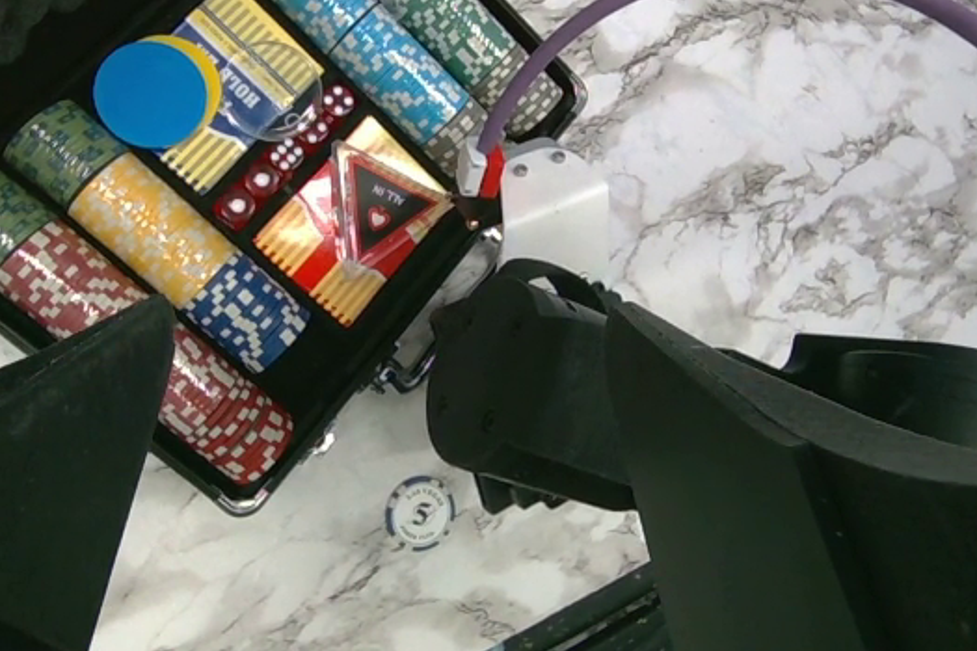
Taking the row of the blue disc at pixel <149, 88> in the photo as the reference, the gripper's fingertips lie below it.
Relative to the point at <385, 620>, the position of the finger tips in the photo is higher.
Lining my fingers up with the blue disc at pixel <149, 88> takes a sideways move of 12 centimeters to the left.
